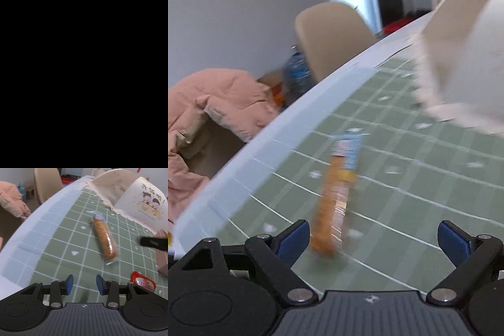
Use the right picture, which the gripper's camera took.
The physical width of the biscuit roll at (333, 203) comes out to 1.2 in.
The biscuit roll at (333, 203) sits 10.1 in from the camera.
